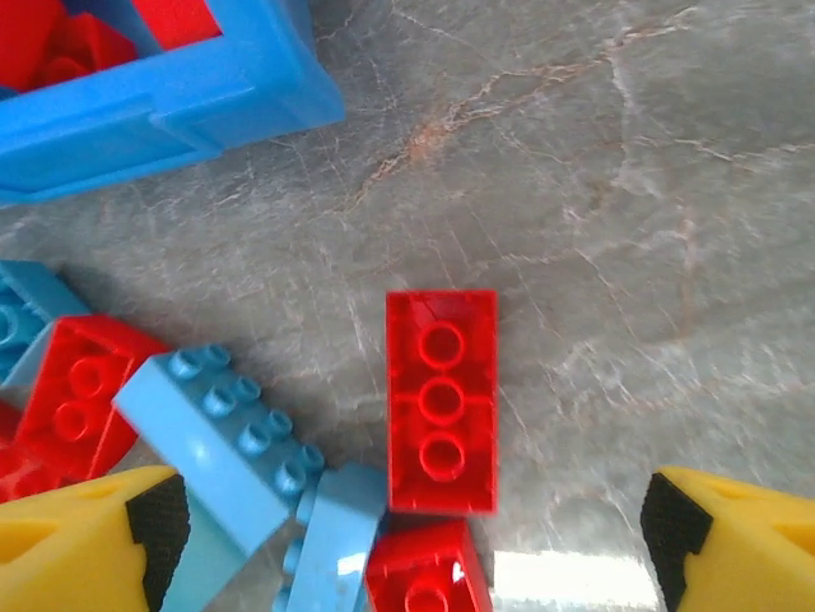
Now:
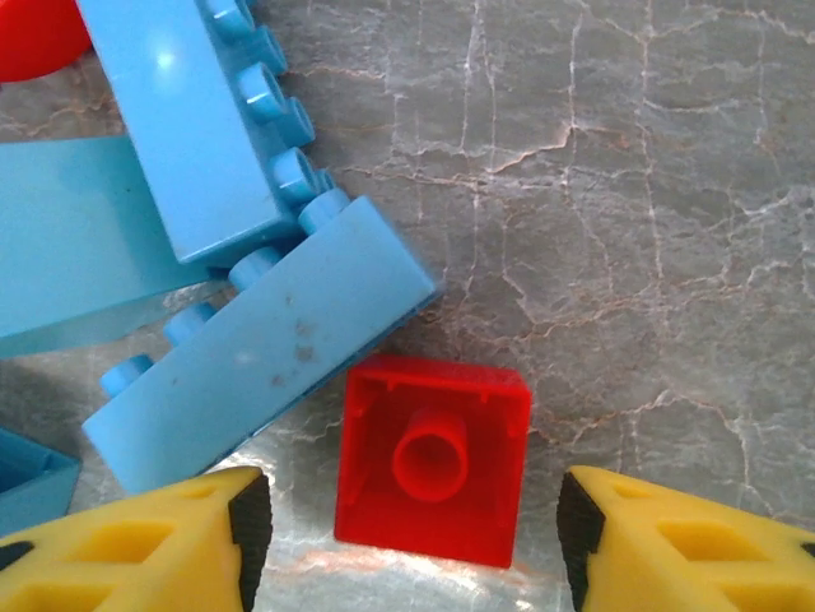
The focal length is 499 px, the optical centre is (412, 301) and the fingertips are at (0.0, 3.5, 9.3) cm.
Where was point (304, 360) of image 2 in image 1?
[340, 590]
